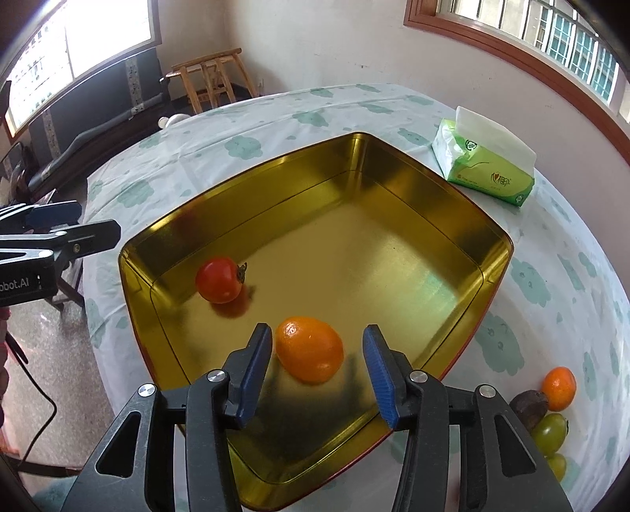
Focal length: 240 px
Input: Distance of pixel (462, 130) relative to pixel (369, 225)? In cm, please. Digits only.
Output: 17.3
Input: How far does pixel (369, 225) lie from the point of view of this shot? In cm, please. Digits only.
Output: 20.4
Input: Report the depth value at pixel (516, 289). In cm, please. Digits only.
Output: 17.6
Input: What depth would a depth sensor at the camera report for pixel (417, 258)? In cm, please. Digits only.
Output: 18.8
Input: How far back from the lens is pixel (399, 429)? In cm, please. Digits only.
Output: 6.4
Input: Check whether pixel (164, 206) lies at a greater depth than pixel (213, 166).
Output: No.
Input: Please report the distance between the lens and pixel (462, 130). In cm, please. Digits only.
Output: 21.1
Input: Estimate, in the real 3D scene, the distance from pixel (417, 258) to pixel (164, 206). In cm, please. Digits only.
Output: 24.8
